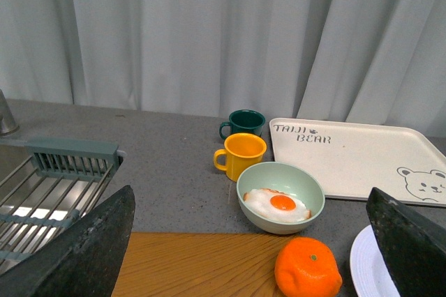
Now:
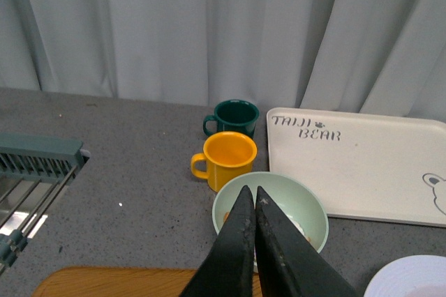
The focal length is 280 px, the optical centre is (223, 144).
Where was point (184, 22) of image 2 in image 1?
[202, 48]
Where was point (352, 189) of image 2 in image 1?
[341, 179]
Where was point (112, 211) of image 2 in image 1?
[151, 195]
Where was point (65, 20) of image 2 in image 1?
[103, 46]
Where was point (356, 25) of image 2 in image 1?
[339, 51]
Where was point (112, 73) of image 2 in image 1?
[138, 89]
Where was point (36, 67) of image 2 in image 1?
[72, 84]
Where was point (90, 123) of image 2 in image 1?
[121, 130]
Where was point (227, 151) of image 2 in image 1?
[241, 149]
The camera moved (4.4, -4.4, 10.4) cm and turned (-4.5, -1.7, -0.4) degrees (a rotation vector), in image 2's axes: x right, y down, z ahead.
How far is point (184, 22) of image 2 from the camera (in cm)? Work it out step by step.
Same point in image 1: (202, 48)
Lens distortion: small
With the camera's turn undone = (202, 48) rotated by (4.5, 1.7, 0.4) degrees = (211, 23)
Disparity in x = 211 - 184 = 27 px
Pixels from centre = 211 - 223 = -12 px
Depth = (focal length × move right - pixels from centre × move ahead) / disparity = (280 × 4.4 - (-12) × 10.4) / 27 = (1232 - (-124.8)) / 27 = 1356.8 / 27 = 50.3 cm
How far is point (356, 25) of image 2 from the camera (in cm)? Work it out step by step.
Same point in image 1: (339, 51)
Lens distortion: small
With the camera's turn undone = (339, 51) rotated by (4.5, 1.7, 0.4) degrees = (353, 25)
Disparity in x = 353 - 356 = -3 px, too small to triangulate
Depth ≈ 48.1 cm
